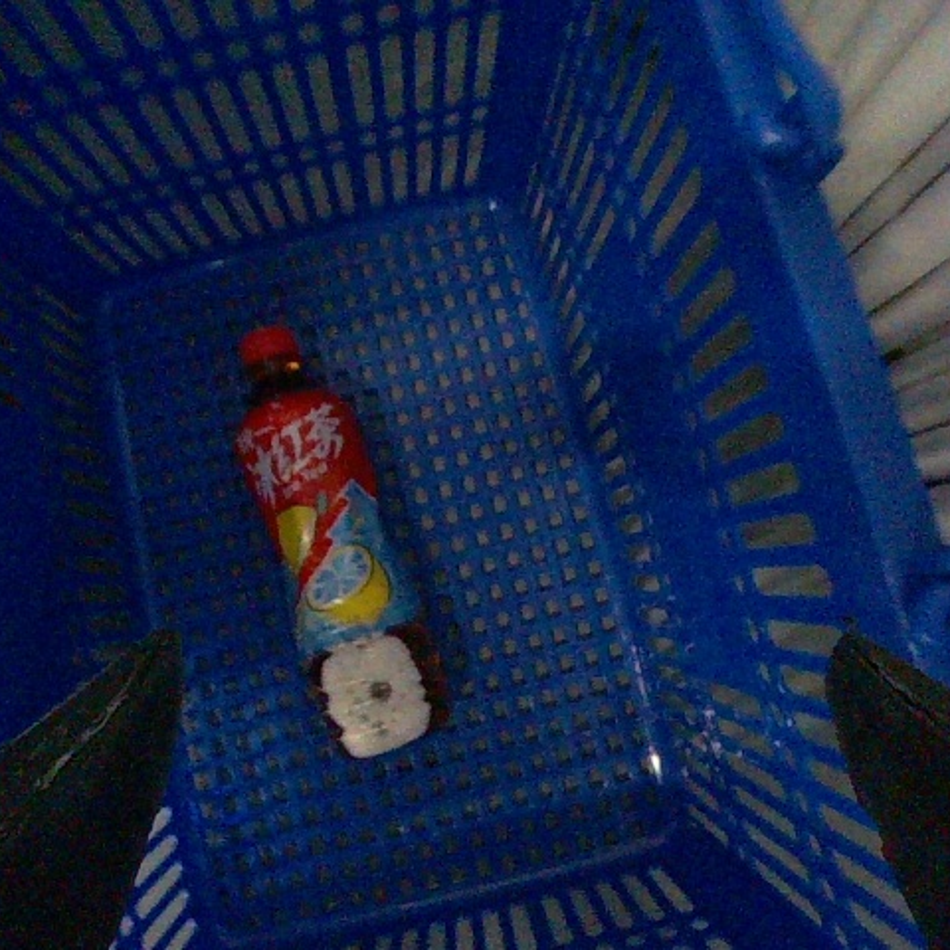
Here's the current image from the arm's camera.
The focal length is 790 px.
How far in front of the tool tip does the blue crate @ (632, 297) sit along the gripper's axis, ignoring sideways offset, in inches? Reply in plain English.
Something like 9.4 inches.
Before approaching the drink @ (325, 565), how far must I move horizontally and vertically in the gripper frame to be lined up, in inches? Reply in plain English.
Move the gripper 2.3 inches left and 5.8 inches down.
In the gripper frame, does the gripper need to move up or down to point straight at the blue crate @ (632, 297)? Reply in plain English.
Move the gripper down.
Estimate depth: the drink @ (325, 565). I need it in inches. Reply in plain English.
I'd estimate 14.6 inches.
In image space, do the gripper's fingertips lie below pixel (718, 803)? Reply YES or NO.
NO.
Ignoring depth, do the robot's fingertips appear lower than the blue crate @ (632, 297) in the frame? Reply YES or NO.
YES.
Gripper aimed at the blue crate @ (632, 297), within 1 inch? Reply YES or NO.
NO.
